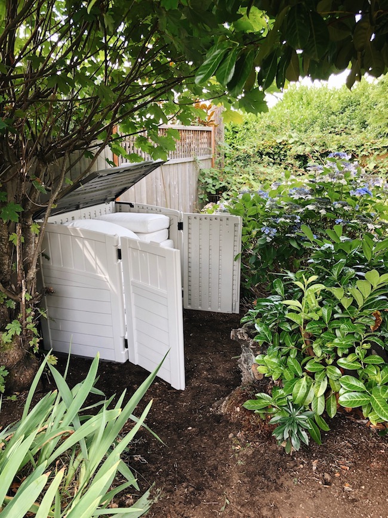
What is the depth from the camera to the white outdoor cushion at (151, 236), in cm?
365.8
